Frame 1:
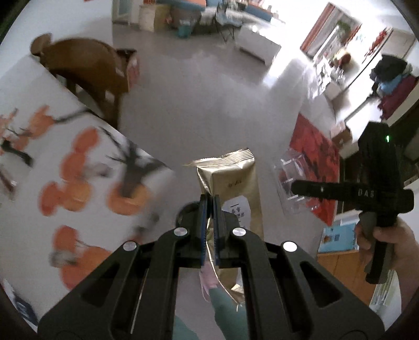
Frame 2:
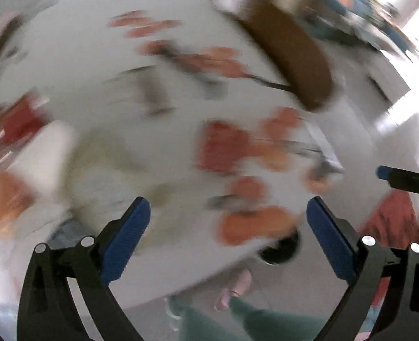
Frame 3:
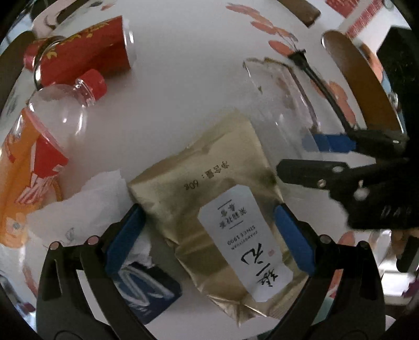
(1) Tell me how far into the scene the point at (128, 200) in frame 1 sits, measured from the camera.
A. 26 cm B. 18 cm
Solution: B
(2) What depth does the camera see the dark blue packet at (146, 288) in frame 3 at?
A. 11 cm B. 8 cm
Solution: B
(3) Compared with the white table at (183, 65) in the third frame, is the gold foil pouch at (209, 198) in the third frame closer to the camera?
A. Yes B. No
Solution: A
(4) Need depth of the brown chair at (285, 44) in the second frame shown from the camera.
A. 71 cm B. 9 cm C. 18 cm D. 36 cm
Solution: D
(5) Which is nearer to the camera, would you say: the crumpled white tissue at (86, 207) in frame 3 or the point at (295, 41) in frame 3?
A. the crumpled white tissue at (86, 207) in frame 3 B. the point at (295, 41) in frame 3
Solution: A
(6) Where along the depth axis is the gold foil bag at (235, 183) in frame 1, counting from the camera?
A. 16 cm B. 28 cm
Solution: A
